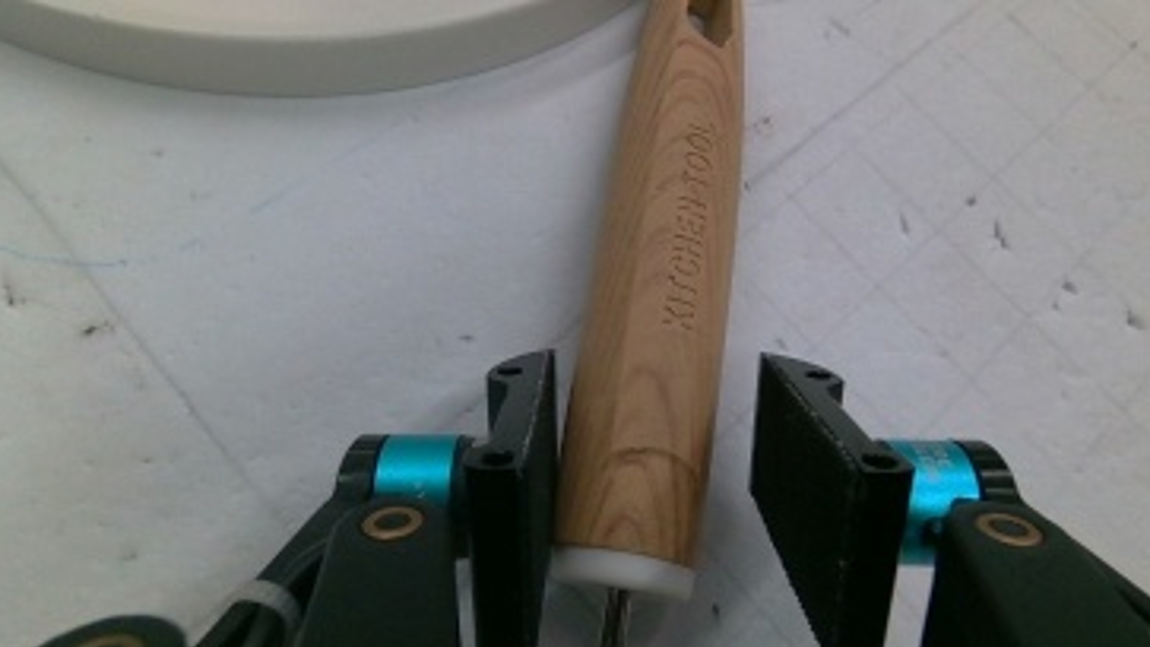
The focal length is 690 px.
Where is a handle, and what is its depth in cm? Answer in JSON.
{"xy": [651, 356], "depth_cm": 8.7}
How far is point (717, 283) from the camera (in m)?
0.094
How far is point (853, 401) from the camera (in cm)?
11.9
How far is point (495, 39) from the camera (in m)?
0.127
